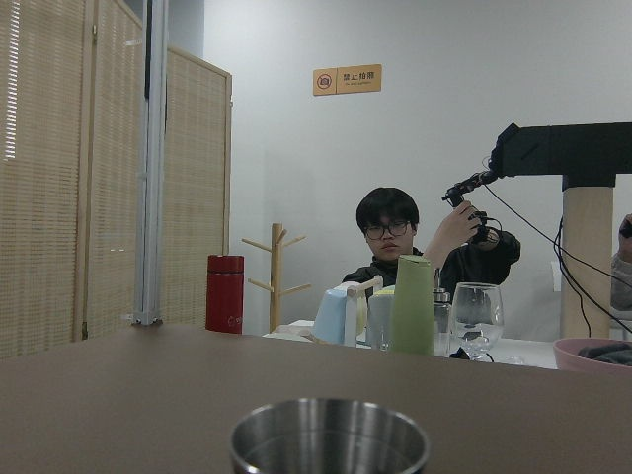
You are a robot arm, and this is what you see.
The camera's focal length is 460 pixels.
(1) How far is the point at (326, 179) from where the picture was taken in meters?
Solution: 2.63 m.
(2) how much farther is the point at (448, 146) compared to the point at (83, 303)
Measure in meters.
Solution: 1.24 m.
(3) Can you tell how far the point at (513, 132) is from the camera in meters?
Solution: 1.14 m.
(4) The point at (113, 438) or the point at (355, 64): which one is farther away from the camera?
Solution: The point at (355, 64).
